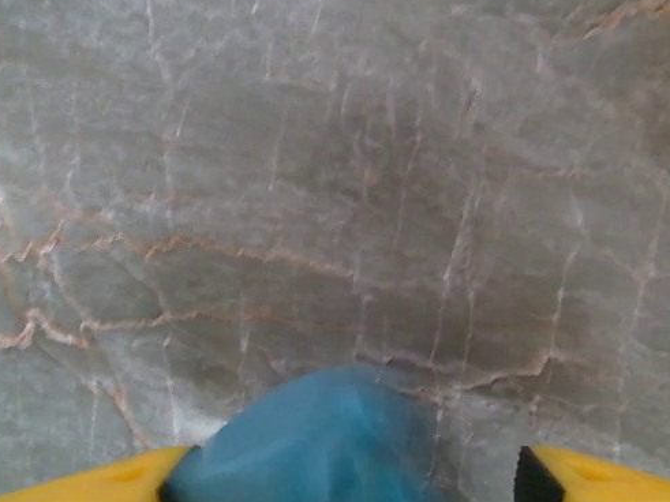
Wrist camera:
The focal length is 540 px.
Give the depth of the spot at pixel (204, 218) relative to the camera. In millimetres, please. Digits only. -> 106
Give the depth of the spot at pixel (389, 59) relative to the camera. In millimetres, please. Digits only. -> 96
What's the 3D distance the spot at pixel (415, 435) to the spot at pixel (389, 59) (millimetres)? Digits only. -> 74
